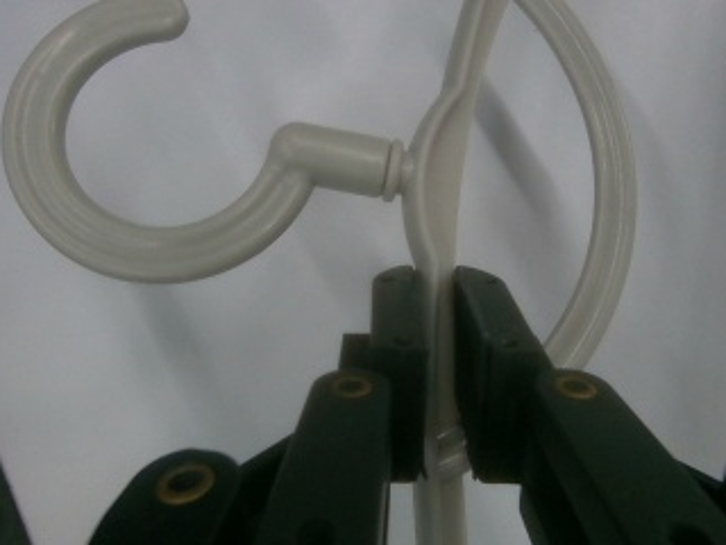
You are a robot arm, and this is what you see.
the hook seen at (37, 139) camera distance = 82 mm.
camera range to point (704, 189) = 141 mm.
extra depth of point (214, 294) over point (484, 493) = 22 mm.
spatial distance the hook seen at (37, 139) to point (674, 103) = 164 mm.
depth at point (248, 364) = 159 mm.
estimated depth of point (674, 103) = 145 mm.
